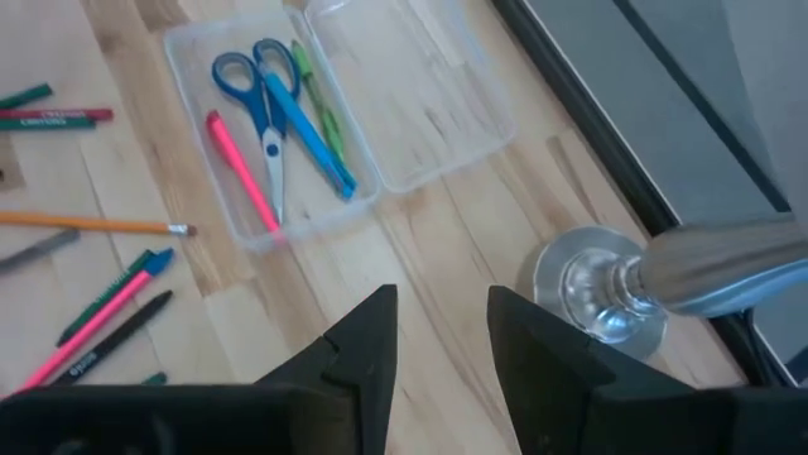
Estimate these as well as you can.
(1) Taking max over x of the image's centre point and the black pen located at (91,359), which would be picked, the object or the centre?
A) the object
B) the centre
Solution: B)
(2) Which direction, right or left, in the camera's frame, would you tell someone to slide the gripper so it sits level with the pink marker located at (217,128) side to side?
A) left
B) right
Solution: A)
(3) Gripper's leading side when heading for the green pen located at (330,124), camera view: left or right?
A) left
B) right
Solution: A)
(4) Reading the objects left to right like words in a sentence, does the black pen located at (91,359) come after or before the pink marker located at (217,128)?
A) before
B) after
Solution: A)
(5) After rotating the image 360 degrees, is the green marker located at (135,267) on the right or left of the green pen located at (330,124)?
A) left
B) right
Solution: A)
